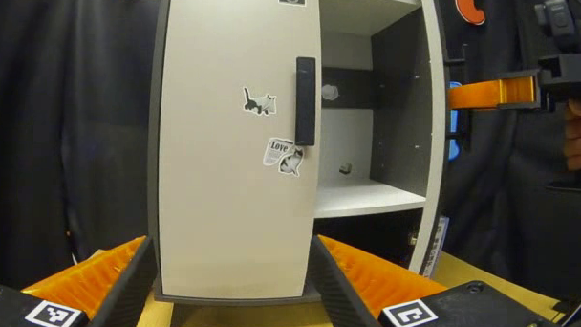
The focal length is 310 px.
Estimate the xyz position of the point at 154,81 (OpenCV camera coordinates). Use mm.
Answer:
(-194, -130, 391)

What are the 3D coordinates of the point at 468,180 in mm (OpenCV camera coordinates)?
(695, 108, 1047)

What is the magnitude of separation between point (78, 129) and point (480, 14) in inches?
58.08

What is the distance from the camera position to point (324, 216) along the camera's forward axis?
52.1 centimetres

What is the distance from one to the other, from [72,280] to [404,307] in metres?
0.118

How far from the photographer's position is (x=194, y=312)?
1.887ft

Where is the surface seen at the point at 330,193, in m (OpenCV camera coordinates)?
(0.086, 0.075, 0.652)

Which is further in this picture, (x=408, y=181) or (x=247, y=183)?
(x=408, y=181)

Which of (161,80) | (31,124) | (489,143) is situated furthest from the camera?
(489,143)

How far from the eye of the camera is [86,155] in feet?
2.524

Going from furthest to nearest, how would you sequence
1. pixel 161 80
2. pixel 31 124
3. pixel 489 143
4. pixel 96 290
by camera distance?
pixel 489 143 > pixel 31 124 > pixel 161 80 > pixel 96 290

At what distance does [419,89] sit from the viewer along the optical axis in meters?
0.567

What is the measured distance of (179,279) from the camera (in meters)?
0.468

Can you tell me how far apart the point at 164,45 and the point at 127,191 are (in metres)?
0.616

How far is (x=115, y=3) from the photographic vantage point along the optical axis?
69.2 centimetres

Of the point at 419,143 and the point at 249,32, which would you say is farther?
the point at 419,143

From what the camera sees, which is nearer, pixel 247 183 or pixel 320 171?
pixel 247 183

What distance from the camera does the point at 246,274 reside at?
1.625 ft

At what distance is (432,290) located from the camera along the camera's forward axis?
4.00 inches

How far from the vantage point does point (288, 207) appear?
48.2cm

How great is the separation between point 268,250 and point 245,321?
0.812 feet

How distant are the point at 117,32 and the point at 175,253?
736 mm

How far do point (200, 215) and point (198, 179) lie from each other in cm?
6.7
